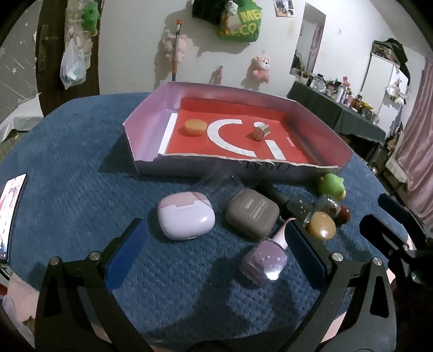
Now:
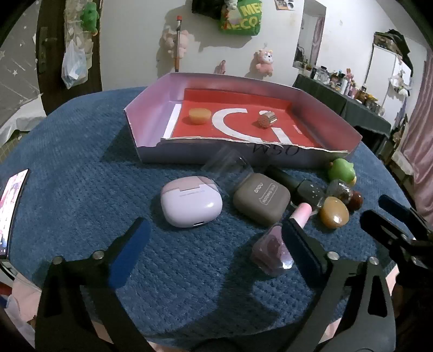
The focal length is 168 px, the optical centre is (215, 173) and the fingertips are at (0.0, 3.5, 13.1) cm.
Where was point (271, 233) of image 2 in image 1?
[259, 246]
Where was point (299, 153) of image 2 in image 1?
[291, 169]
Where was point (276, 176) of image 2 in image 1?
[267, 192]
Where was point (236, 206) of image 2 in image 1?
[228, 220]
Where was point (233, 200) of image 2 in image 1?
[225, 215]
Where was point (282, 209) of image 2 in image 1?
[271, 224]
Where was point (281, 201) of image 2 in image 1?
[270, 217]
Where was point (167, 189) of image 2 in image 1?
[164, 205]
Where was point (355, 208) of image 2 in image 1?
[343, 222]
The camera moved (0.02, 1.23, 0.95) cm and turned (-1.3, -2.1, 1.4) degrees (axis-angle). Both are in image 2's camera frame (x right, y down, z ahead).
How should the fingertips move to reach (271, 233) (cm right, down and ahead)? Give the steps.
Match in image 1: (259, 246)
Lens distortion: small
With the camera's turn undone = (259, 246) rotated by (1.3, 2.1, -1.4) degrees = (267, 241)
Shift in y = 241 - 233 = 8 px, too small to triangulate
Depth ≈ 11.9 cm
Right of the camera ≈ 4.4 cm
Down from the camera ≈ 4.7 cm
Offset = (right, down, depth) - fingertips = (4.4, 4.7, 11.9) - (0.0, 3.5, 13.1) = (4.4, 1.2, -1.2) cm
Between the fingers? maybe
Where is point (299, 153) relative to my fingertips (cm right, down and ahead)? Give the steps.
Match in image 1: (291, 169)
Lens distortion: too large to triangulate
Depth ≈ 18.5 cm
Right of the camera ≈ 10.4 cm
Down from the camera ≈ -2.4 cm
Offset = (right, down, depth) - fingertips = (10.4, -2.4, 18.5) - (0.0, 3.5, 13.1) = (10.4, -5.9, 5.4) cm
Between the fingers? no
